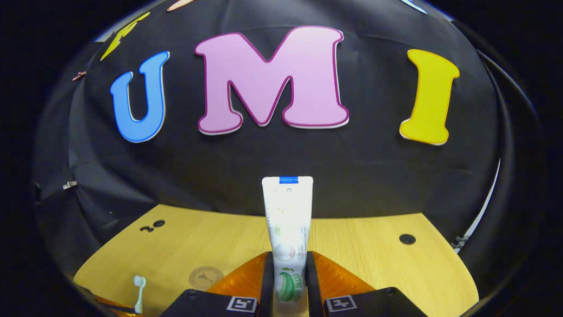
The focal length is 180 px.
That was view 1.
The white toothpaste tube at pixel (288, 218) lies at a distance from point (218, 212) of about 565 mm.
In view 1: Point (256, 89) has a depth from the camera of 360 mm.
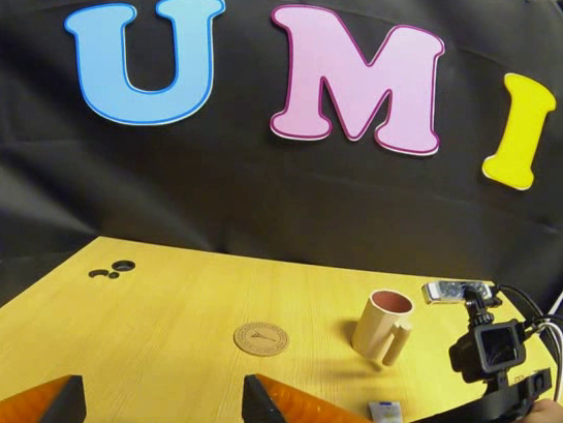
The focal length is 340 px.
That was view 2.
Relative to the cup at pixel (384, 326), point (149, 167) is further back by 209 mm.
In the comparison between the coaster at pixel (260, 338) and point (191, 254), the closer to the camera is the coaster at pixel (260, 338).
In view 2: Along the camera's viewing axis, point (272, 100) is 600 mm out.
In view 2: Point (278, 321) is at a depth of 529 mm.
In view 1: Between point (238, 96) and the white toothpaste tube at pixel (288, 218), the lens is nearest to the white toothpaste tube at pixel (288, 218).
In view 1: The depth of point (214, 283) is 264 mm.
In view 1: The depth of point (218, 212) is 588 mm.
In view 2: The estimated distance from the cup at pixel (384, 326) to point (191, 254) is 478 mm.
